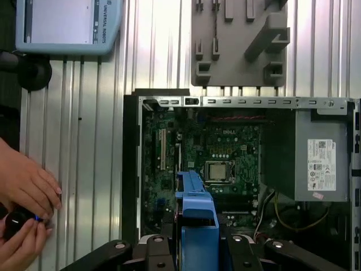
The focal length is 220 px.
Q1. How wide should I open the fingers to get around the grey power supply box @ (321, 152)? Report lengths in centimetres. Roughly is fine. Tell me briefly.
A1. About 15cm across.

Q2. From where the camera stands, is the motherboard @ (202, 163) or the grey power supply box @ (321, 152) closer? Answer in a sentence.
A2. The nearer one is the grey power supply box.

